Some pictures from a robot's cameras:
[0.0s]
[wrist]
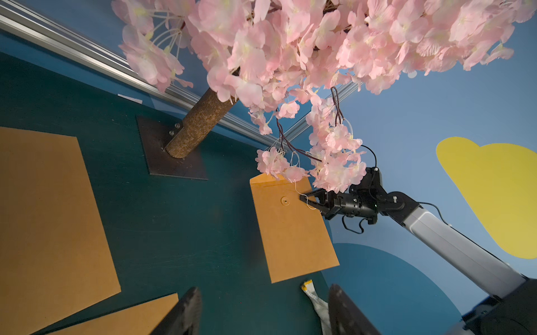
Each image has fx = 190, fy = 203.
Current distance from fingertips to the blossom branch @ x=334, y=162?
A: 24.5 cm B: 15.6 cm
A

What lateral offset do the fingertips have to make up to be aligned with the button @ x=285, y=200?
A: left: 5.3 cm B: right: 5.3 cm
B

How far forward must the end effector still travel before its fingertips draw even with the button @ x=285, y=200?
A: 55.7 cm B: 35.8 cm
B

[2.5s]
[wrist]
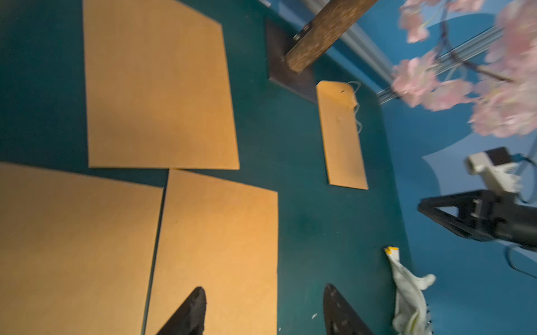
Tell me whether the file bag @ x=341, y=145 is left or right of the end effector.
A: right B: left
A

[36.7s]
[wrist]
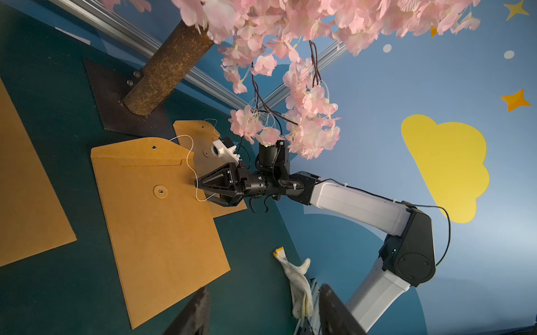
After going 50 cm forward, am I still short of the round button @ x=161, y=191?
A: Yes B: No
B

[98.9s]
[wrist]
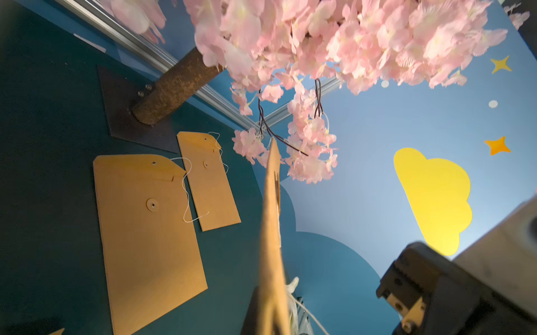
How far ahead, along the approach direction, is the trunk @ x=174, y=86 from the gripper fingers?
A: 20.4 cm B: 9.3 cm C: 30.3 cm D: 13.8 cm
C

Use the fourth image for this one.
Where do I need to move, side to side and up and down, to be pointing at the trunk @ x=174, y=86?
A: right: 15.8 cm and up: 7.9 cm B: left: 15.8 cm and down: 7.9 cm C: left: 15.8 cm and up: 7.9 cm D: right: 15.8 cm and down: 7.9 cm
C

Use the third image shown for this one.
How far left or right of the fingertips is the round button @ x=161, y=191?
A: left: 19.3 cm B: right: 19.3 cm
A

